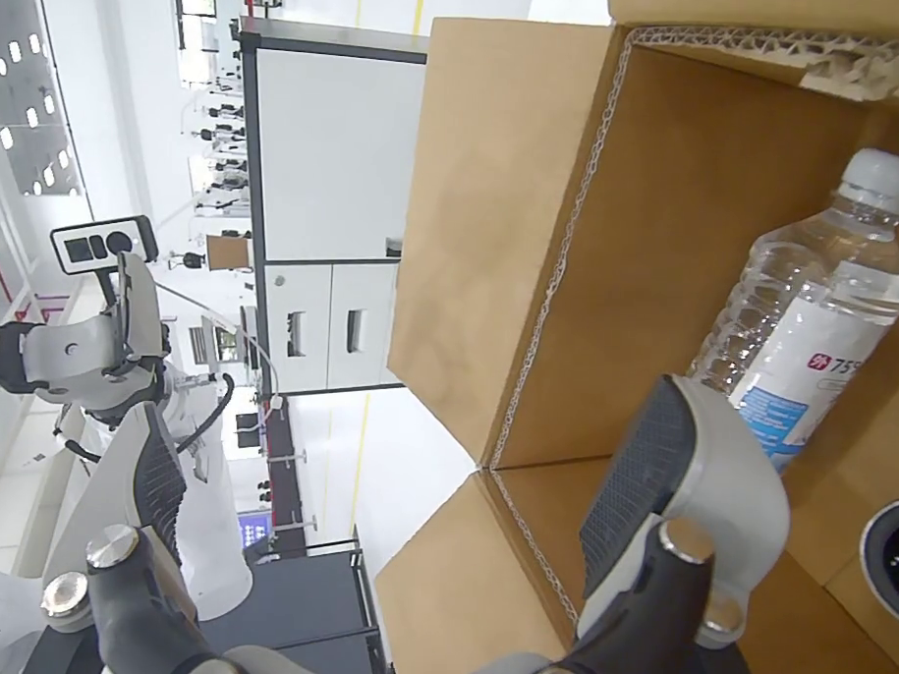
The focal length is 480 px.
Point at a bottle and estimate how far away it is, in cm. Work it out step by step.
Location: (822, 318)
Edge pixels: (754, 245), (882, 341)
Span in the image = sqrt((882 - 754)^2 + (341 - 245)^2) = 160 px
Real span ≈ 6.7 cm
Distance from the camera = focal length * real span / span in the image = 480 * 6.7 / 160 = 20.1 cm
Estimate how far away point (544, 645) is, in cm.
21.3
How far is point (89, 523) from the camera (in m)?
0.082
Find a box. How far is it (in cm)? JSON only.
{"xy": [705, 218], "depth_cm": 22.8}
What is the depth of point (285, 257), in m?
0.881
